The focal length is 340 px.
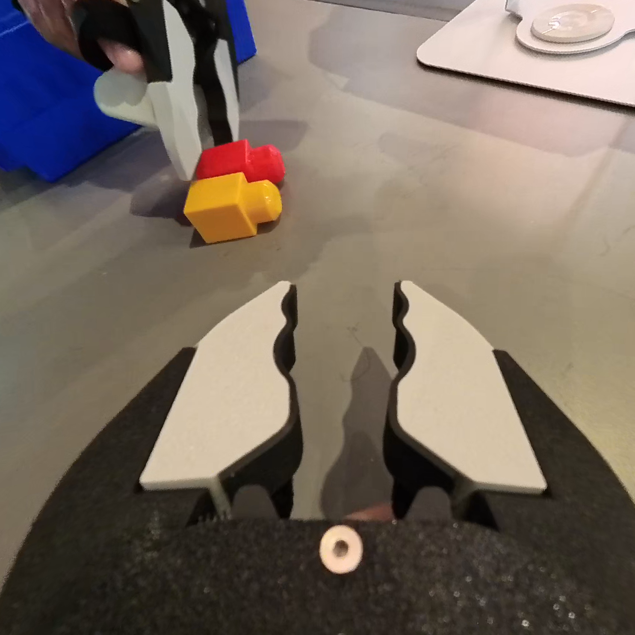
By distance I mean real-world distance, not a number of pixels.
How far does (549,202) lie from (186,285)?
24.0cm

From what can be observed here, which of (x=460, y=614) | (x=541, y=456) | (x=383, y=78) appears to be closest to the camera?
(x=460, y=614)

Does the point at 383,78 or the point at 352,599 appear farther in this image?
the point at 383,78

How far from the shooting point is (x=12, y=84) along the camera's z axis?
0.29 meters

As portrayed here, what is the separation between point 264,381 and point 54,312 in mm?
245

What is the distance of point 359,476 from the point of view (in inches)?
6.06

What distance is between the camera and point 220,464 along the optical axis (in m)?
0.07

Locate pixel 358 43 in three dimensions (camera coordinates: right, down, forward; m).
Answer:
(0.048, -0.295, 0.362)

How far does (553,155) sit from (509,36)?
0.551ft

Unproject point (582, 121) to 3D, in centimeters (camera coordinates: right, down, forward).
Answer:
(19.1, -14.0, 22.7)

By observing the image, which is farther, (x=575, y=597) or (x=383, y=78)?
(x=383, y=78)

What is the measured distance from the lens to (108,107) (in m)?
0.22

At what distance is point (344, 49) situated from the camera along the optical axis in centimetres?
36.3

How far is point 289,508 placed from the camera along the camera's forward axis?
155mm

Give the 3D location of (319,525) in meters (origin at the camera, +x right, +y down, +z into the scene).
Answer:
(0.001, 0.031, 0.053)

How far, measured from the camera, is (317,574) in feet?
0.16

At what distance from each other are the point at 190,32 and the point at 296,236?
6.19 inches

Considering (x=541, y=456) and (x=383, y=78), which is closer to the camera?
(x=541, y=456)

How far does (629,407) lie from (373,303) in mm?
126

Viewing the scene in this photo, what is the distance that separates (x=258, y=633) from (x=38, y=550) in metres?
0.04

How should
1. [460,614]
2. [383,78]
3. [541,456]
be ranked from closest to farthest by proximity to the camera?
[460,614] → [541,456] → [383,78]

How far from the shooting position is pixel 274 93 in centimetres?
34.8

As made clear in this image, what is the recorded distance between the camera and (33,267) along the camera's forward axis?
0.29 meters
